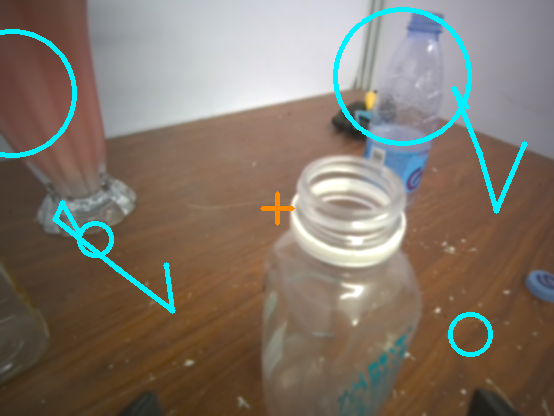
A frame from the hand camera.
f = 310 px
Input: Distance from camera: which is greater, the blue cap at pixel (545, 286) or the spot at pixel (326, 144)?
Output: the spot at pixel (326, 144)
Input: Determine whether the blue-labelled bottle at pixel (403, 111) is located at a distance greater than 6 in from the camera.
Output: yep
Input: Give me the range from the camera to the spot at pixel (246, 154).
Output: approx. 19 in
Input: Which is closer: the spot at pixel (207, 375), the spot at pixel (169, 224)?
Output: the spot at pixel (207, 375)
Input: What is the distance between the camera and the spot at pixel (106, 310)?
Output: approx. 10 in
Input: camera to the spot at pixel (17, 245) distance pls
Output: approx. 13 in
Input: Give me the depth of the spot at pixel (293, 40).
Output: approx. 26 in
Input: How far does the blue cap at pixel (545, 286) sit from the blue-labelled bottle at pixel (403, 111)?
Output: approx. 8 in
